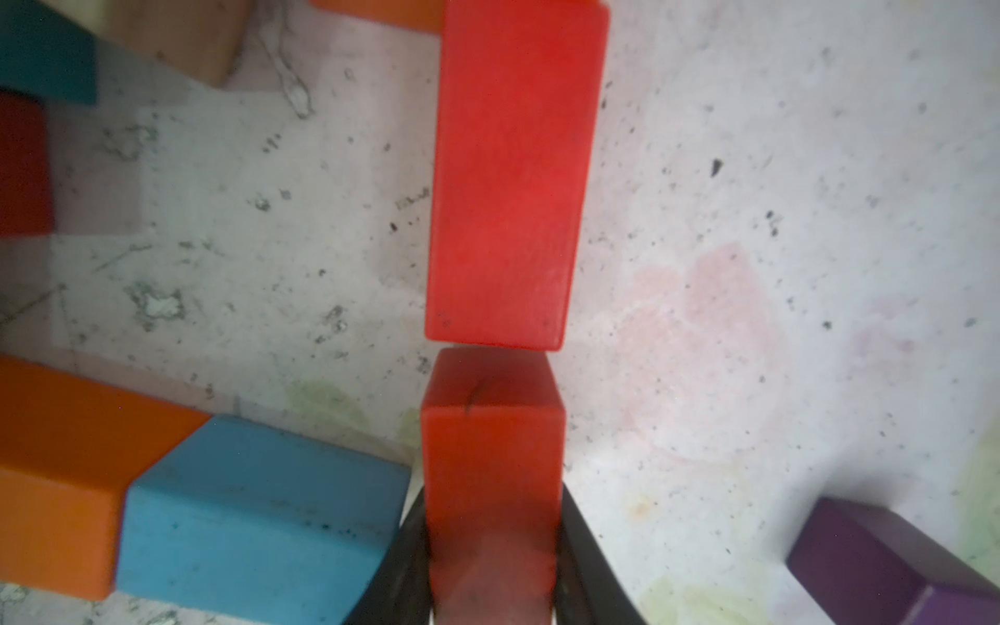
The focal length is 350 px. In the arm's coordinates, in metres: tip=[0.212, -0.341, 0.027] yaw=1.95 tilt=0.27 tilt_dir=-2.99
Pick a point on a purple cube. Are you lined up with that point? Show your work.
Purple cube: at (876, 574)
Spot straight below the gripper: (491, 466)
Gap right in the image ≈ 0.112 m
Gap up in the image ≈ -0.025 m
Image right, in the arm's axes = (cos(yaw), sin(yaw)) = (cos(1.95), sin(1.95)) = (-0.370, 0.929)
Image up, in the arm's axes = (-sin(yaw), cos(yaw)) = (-0.929, -0.370)
Move = gap right × image right + gap up × image up = 0.112 × (-0.370, 0.929) + (-0.025) × (-0.929, -0.370) = (-0.018, 0.113) m
Target = tip + move = (0.212, -0.341) + (-0.018, 0.113) = (0.194, -0.228) m
Length of the move = √((-0.018)² + 0.113²) = 0.114 m
Lined up (within 0.02 m)? 0.114 ≥ 0.02, so no
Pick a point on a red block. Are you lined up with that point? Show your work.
Red block: at (522, 50)
Spot straight below the gripper: (491, 466)
Gap right in the image ≈ 0.005 m
Gap up in the image ≈ 0.096 m
Image right, in the arm's axes = (cos(yaw), sin(yaw)) = (cos(1.95), sin(1.95)) = (-0.370, 0.929)
Image up, in the arm's axes = (-sin(yaw), cos(yaw)) = (-0.929, -0.370)
Move = gap right × image right + gap up × image up = 0.005 × (-0.370, 0.929) + 0.096 × (-0.929, -0.370) = (-0.091, -0.031) m
Target = tip + move = (0.212, -0.341) + (-0.091, -0.031) = (0.121, -0.372) m
Length of the move = √((-0.091)² + (-0.031)²) = 0.096 m
Lined up (within 0.02 m)? 0.096 ≥ 0.02, so no
